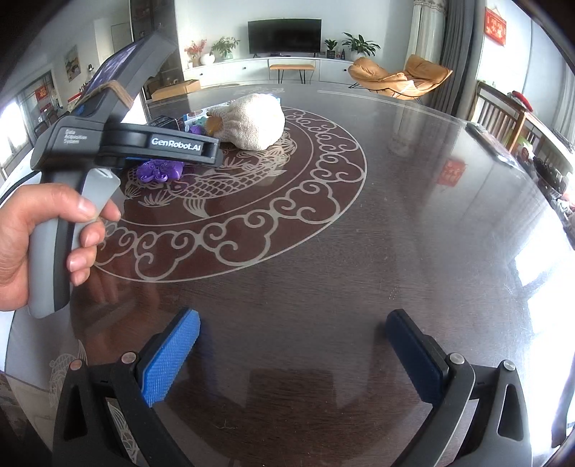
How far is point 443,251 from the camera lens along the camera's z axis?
0.148 meters

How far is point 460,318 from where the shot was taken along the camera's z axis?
115 millimetres

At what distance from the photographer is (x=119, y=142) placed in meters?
0.085

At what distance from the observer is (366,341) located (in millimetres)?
112

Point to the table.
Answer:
(359, 252)

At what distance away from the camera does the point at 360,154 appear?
22.7 cm

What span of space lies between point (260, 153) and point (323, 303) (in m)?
0.175

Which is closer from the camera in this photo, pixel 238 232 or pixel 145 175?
pixel 238 232

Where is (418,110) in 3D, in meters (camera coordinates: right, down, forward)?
(0.289, -0.315, 0.378)

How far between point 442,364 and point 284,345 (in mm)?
80

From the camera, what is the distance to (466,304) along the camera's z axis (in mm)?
120

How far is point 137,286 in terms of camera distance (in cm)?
13.0

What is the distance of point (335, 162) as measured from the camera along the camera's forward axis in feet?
0.701

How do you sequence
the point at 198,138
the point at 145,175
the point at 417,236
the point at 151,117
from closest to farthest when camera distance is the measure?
the point at 198,138
the point at 417,236
the point at 145,175
the point at 151,117

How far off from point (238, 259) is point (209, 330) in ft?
0.166

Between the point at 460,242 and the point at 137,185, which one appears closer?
the point at 460,242

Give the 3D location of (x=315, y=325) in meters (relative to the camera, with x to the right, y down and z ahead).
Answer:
(0.013, 0.044, 0.119)

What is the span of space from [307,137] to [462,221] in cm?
20.0
